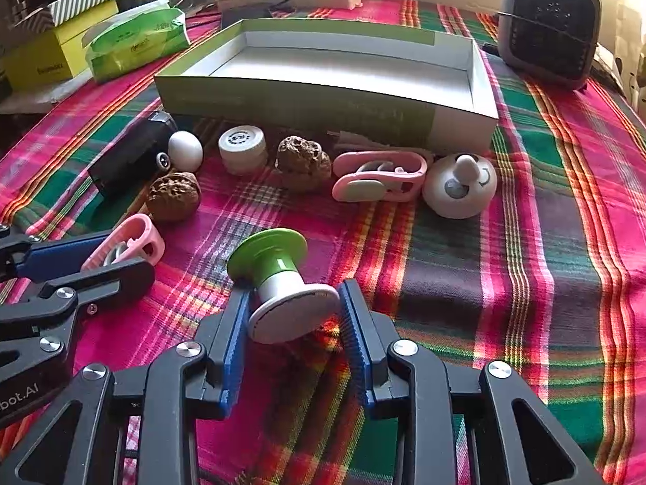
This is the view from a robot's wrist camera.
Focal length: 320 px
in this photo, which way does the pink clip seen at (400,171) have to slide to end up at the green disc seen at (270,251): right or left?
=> left
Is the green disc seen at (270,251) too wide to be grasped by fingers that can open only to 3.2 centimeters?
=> no
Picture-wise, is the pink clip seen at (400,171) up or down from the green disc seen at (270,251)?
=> up
